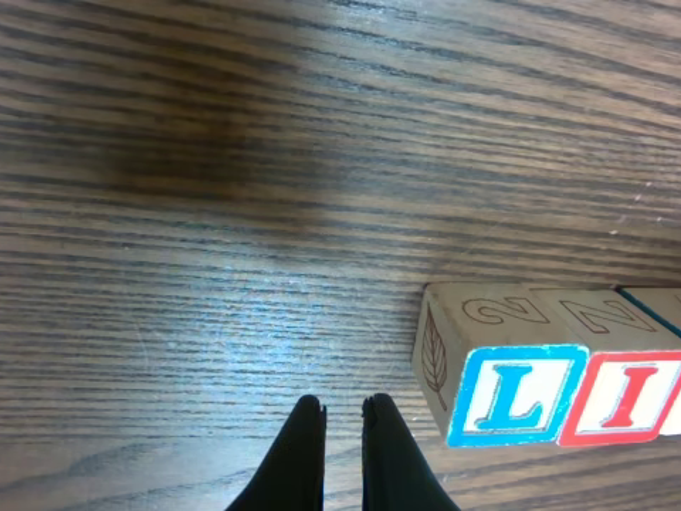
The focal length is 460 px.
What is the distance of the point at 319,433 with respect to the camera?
77 mm

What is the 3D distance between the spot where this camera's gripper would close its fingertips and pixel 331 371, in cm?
3.9

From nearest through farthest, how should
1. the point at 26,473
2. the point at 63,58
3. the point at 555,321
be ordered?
the point at 63,58 → the point at 555,321 → the point at 26,473

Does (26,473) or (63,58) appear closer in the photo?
(63,58)

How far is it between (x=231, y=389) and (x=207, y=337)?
0.019 metres

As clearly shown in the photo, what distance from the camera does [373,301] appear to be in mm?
126

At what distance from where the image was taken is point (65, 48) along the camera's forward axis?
0.296 ft

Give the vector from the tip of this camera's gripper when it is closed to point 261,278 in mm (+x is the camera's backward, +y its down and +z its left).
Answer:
(-23, -28, 19)

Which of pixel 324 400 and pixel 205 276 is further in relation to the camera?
pixel 324 400

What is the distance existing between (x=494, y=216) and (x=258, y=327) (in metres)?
0.069

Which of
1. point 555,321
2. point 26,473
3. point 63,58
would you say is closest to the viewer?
point 63,58

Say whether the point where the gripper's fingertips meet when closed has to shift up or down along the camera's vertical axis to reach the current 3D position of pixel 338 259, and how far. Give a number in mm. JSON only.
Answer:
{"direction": "up", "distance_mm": 33}

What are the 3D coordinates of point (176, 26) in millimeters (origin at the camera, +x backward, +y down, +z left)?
(-92, -46, 33)

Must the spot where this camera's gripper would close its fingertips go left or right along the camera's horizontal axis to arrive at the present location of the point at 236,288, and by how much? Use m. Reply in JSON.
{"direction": "left", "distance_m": 0.025}

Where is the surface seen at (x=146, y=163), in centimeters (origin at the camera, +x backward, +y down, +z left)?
(-10.2, -2.0, 4.3)

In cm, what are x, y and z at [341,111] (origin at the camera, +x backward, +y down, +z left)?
(-10.3, -3.2, 0.0)

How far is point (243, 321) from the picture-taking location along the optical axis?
0.402 feet

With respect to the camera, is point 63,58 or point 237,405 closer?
point 63,58

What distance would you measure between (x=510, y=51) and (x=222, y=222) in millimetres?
77

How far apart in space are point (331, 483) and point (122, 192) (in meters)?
0.113

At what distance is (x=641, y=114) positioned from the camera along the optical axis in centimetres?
11.4

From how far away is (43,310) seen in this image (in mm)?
112

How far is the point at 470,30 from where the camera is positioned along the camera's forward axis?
10.0 centimetres

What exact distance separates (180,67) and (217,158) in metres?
0.020

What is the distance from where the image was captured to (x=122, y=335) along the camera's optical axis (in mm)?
119

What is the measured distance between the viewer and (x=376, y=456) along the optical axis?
6.8cm

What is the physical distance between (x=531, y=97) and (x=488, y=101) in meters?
0.011
